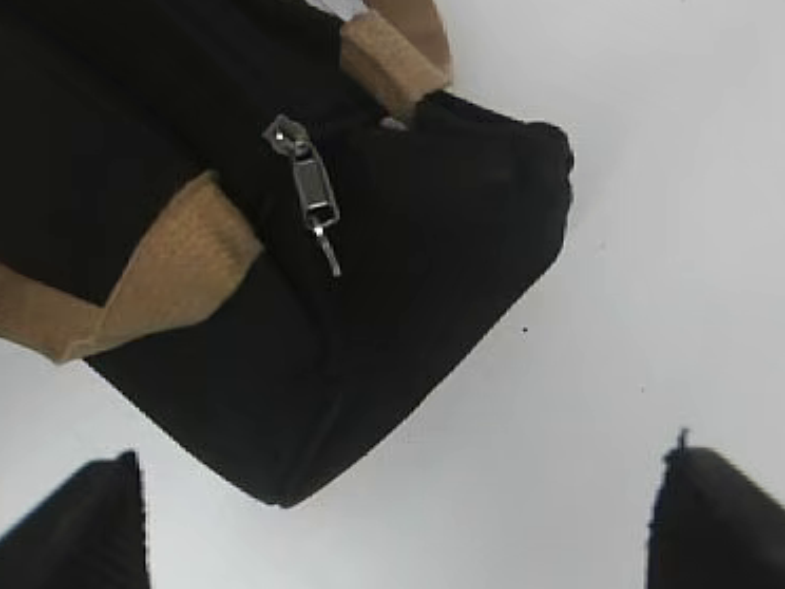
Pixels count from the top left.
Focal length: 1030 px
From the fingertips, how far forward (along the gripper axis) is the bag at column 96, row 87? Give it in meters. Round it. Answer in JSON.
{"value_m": 0.17}
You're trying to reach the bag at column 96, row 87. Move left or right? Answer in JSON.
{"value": "left"}
